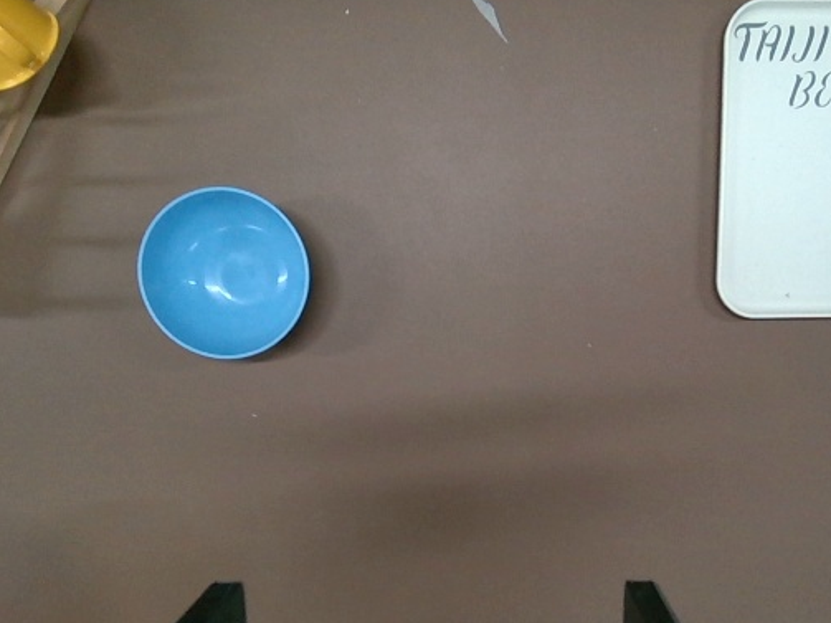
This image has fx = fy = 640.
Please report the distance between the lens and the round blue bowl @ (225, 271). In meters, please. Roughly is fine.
0.54 m
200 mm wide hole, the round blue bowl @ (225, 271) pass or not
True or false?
true
